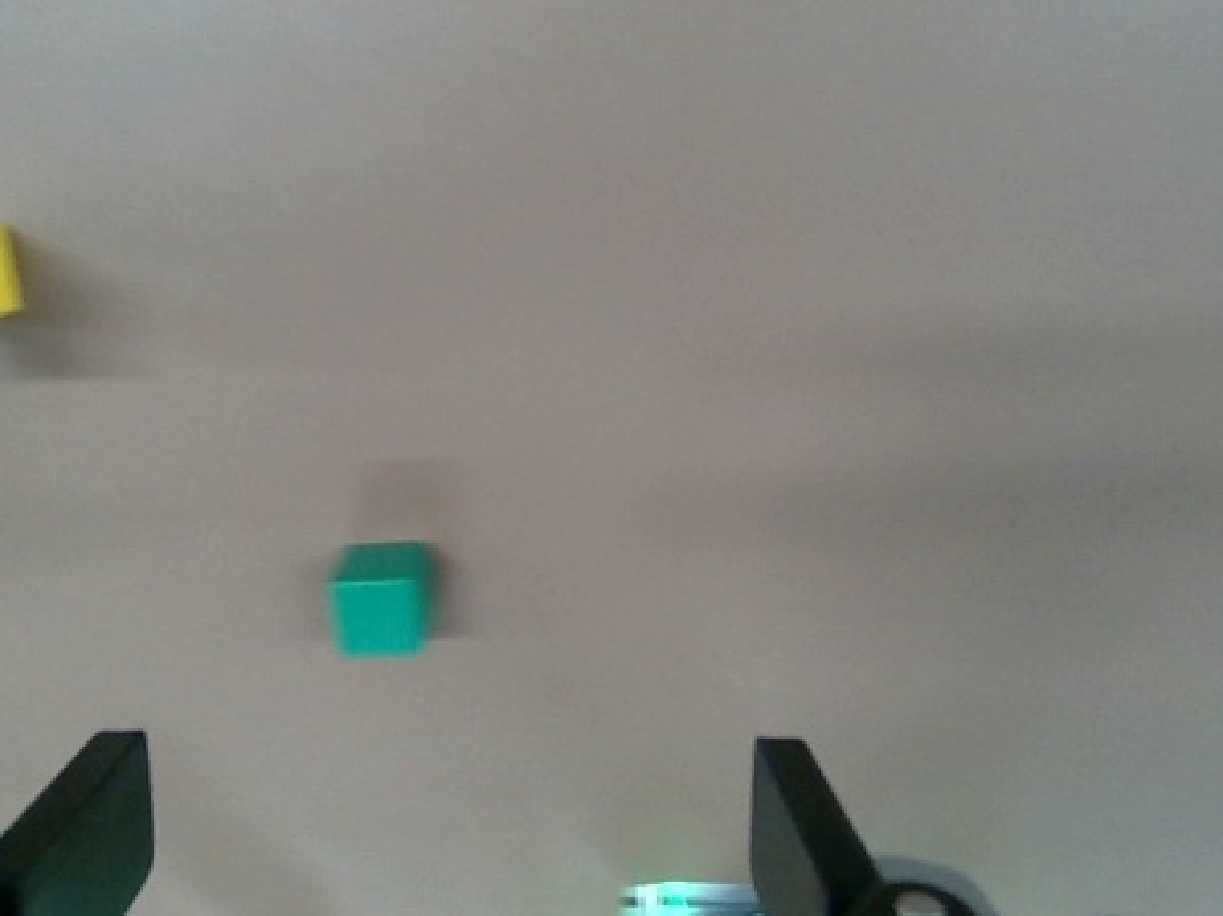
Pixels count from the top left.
[request] With the gripper camera view in mind, would the cube seen at (385,578) be narrower than 4.7 in?
Options: No | Yes
[reply] Yes
[request] left or right: which way must the cube seen at (385,578) shift to be centred horizontally in the frame?
Options: right | left
[reply] right
